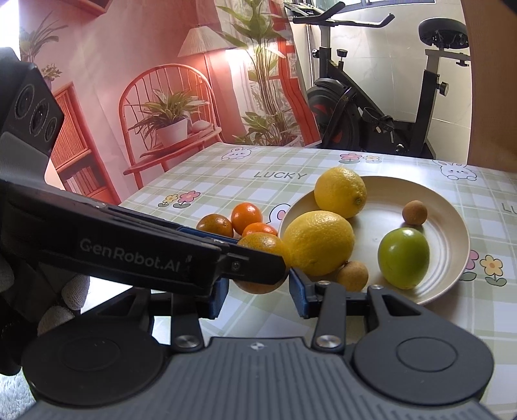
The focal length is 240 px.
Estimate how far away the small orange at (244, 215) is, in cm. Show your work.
Physical size ≈ 3.4 cm
Edges: (232, 224), (257, 208)
Apparent size = √((257 − 232)² + (224 − 208)²) = 30 px
Depth = focal length × physical size / apparent size = 240 × 3.4 / 30 = 27.2 cm
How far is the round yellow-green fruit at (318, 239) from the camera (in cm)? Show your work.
Physical size ≈ 5.1 cm
Edges: (309, 211), (330, 272)
Apparent size = √((330 − 309)² + (272 − 211)²) = 65 px
Depth = focal length × physical size / apparent size = 240 × 5.1 / 65 = 18.8 cm
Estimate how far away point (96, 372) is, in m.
0.038
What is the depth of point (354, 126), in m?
1.048
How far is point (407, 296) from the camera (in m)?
0.155
